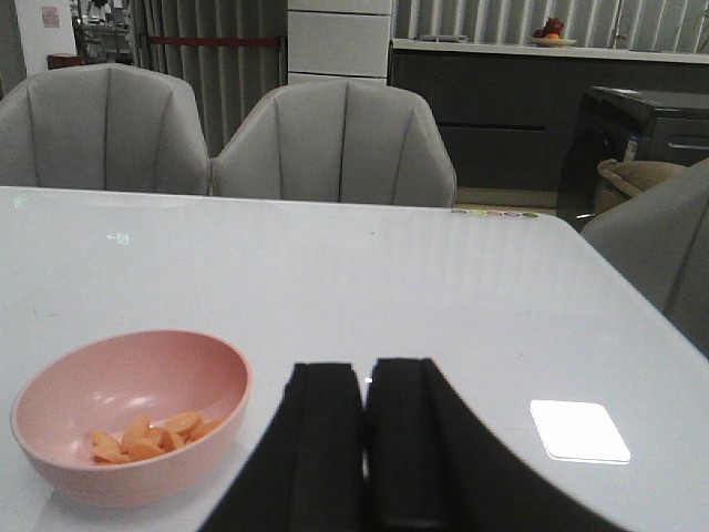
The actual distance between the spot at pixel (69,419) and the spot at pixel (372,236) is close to 0.476 metres.
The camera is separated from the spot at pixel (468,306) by 0.581 metres.
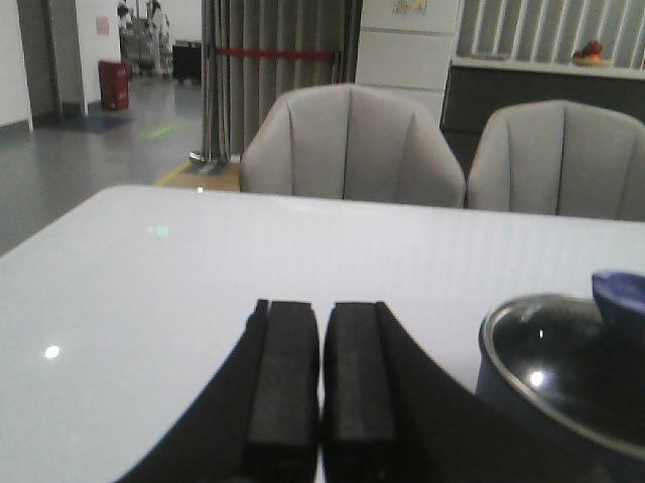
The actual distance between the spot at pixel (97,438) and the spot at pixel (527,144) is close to 1.069 metres.
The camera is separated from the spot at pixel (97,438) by 0.344 metres.
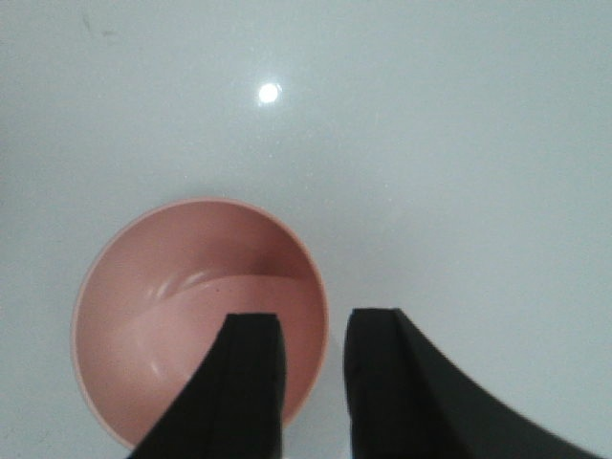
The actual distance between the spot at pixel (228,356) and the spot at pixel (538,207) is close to 0.270 metres.
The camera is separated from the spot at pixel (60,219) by 0.324 metres.
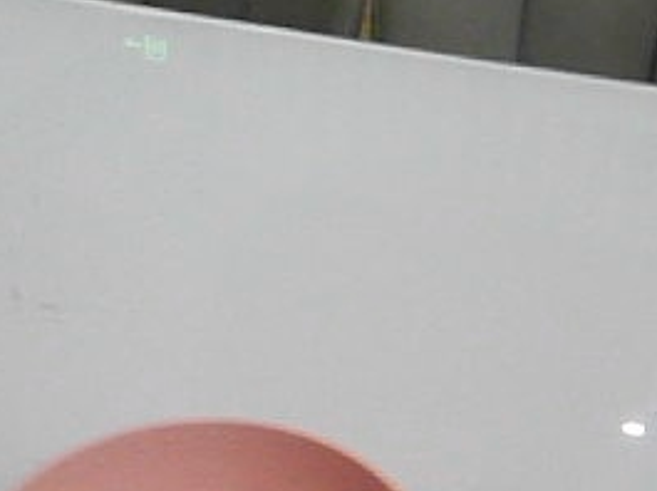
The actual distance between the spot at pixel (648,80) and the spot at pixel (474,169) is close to 0.477 metres.
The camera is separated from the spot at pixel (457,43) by 1.089 metres.
